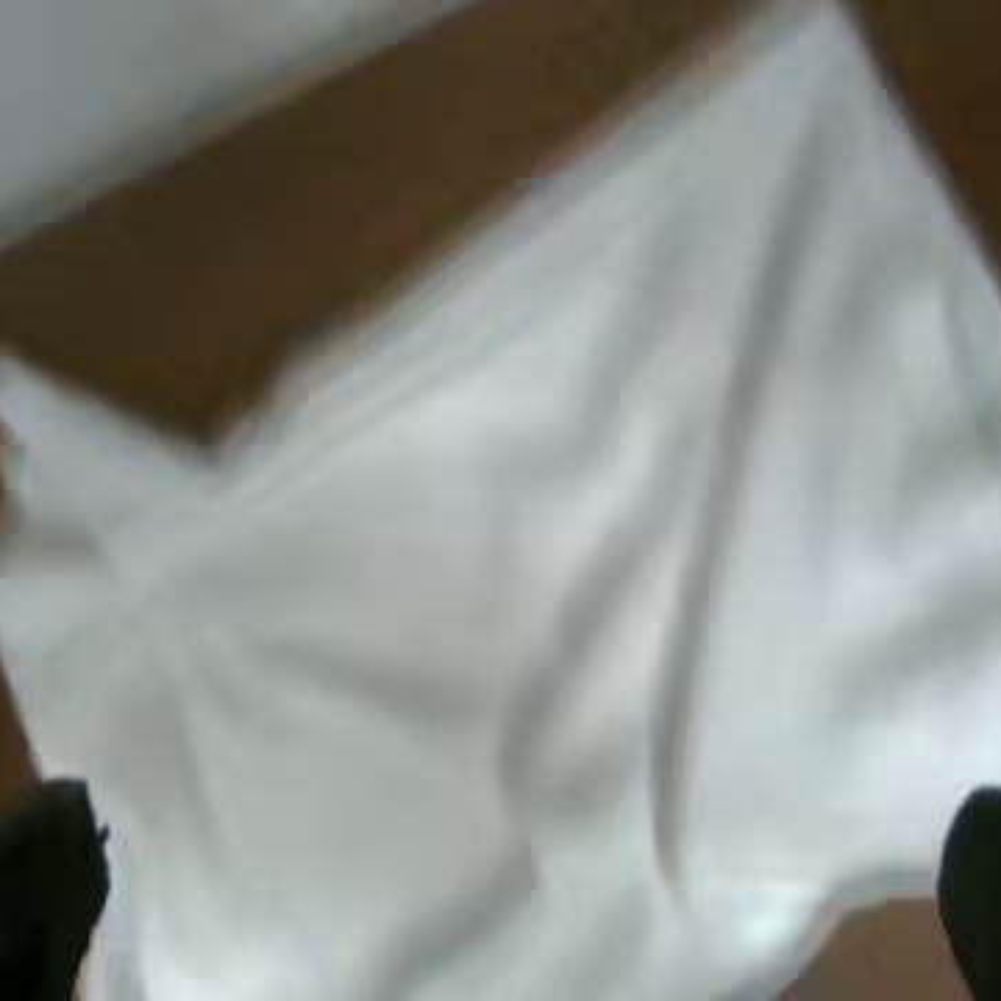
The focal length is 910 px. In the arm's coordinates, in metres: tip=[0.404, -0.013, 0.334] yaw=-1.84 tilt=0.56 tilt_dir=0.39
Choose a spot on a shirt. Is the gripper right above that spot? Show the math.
Shirt: at (560, 613)
Going straight down, the gripper lands at: (796, 579)
Gap right in the picture ~ -0.117 m
Gap up in the picture ~ -0.021 m
Picture right, in the arm's axes = (cos(yaw), sin(yaw)) = (cos(-1.84), sin(-1.84)) = (-0.266, -0.964)
Picture up, in the arm's axes = (-sin(yaw), cos(yaw)) = (0.964, -0.266)
Move = gap right * picture right + gap up * picture up = -0.117 * (-0.266, -0.964) + (-0.021) * (0.964, -0.266) = (0.011, 0.118) m
New position = tip + move = (0.404, -0.013) + (0.011, 0.118) = (0.415, 0.105) m
Distance to move = sqrt(0.011**2 + 0.118**2) = 0.119 m
Lined up (within 0.02 m)? 0.119 >= 0.02, so no
